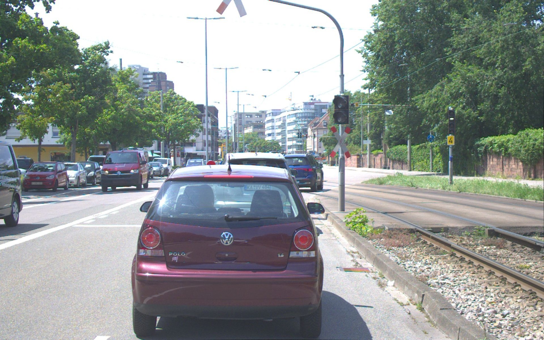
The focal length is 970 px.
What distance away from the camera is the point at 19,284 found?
38.1ft

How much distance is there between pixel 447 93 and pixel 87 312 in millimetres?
56287

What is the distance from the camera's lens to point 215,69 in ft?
198

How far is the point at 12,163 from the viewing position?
21019 mm

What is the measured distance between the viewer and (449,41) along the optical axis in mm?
66535

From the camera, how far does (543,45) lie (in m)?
65.0

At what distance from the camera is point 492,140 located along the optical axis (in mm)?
61039

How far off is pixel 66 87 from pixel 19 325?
50.2 m

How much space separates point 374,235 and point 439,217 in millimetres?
4787

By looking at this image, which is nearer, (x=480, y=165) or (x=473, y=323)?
(x=473, y=323)

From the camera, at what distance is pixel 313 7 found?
82.0 feet

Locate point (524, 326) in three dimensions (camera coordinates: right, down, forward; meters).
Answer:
(2.35, 1.46, 8.95)

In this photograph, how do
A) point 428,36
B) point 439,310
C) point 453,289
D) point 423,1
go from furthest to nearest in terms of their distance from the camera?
point 428,36
point 423,1
point 453,289
point 439,310

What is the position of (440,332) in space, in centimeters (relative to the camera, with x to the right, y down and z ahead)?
(159, 154, 905)

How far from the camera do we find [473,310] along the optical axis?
9.58m

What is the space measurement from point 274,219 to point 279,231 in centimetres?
50

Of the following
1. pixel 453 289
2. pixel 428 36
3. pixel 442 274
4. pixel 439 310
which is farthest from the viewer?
pixel 428 36

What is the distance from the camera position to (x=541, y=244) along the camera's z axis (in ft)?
52.5

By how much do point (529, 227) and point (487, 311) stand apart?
33.3 ft

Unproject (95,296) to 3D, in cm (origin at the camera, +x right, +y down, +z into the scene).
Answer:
(-192, 142, 1067)

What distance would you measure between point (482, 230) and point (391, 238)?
6.59 ft

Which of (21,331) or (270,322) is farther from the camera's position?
(21,331)

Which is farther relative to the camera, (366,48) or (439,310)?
(366,48)
